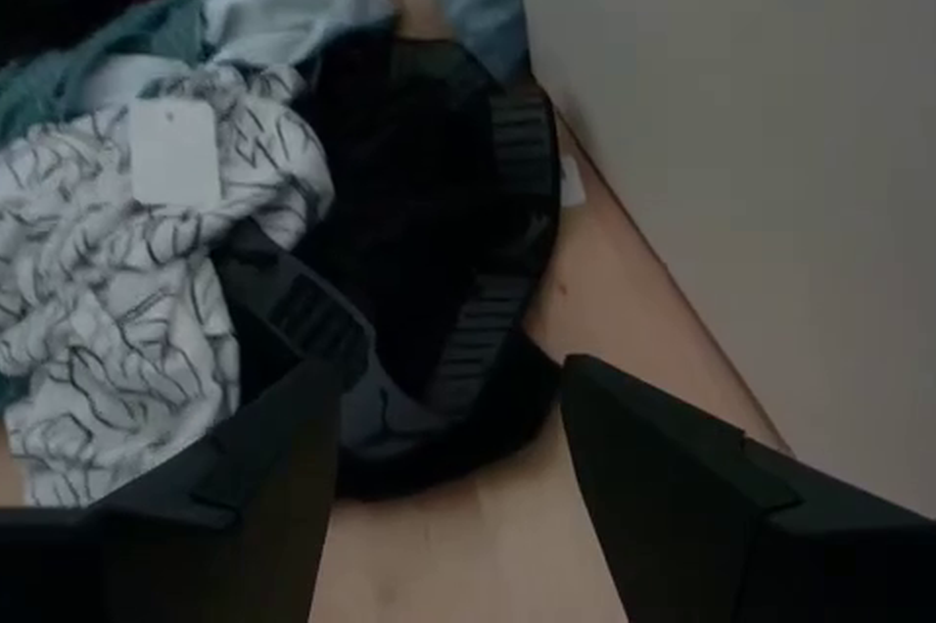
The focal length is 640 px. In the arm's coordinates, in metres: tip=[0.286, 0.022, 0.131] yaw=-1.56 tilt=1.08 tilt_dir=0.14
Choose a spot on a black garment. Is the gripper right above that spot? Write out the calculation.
Black garment: pixel (443, 212)
Going straight down, the gripper lands at: (518, 591)
Gap right in the image ≈ -0.010 m
Gap up in the image ≈ 0.130 m
Image right, in the arm's axes = (cos(yaw), sin(yaw)) = (cos(-1.56), sin(-1.56)) = (0.011, -1.000)
Image up, in the arm's axes = (-sin(yaw), cos(yaw)) = (1.000, 0.011)
Move = gap right × image right + gap up × image up = -0.010 × (0.011, -1.000) + 0.130 × (1.000, 0.011) = (0.130, 0.011) m
Target = tip + move = (0.286, 0.022) + (0.130, 0.011) = (0.416, 0.033) m
Distance to move = √(0.130² + 0.011²) = 0.130 m
Lined up (within 0.02 m)? 0.130 ≥ 0.02, so no
